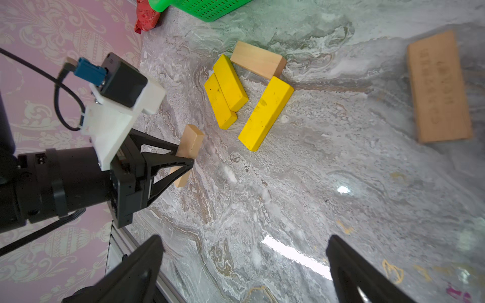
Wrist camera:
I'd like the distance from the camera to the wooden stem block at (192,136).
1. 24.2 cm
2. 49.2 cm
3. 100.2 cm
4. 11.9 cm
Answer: 1. 24.2 cm
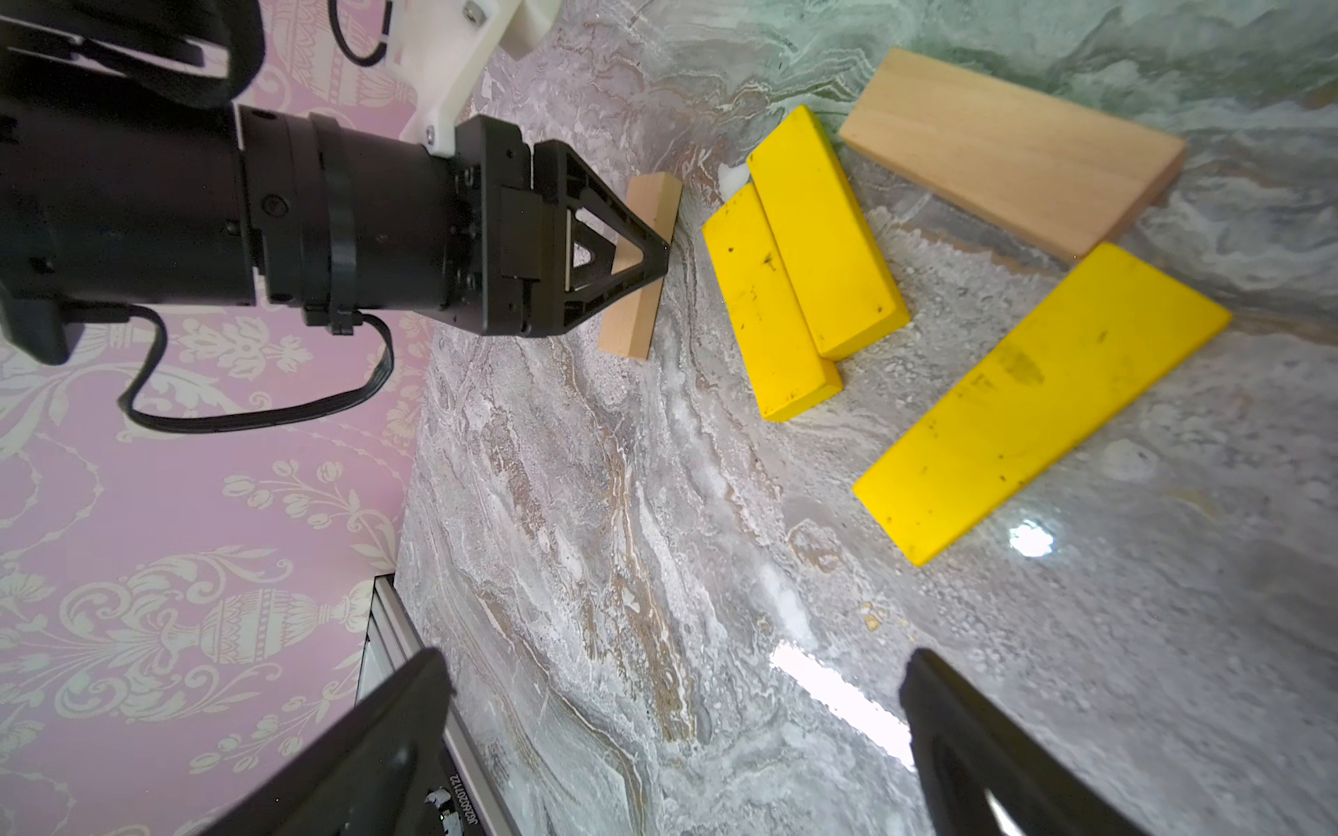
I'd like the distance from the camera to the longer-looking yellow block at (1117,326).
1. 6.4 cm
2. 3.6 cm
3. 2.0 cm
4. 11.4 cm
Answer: 4. 11.4 cm
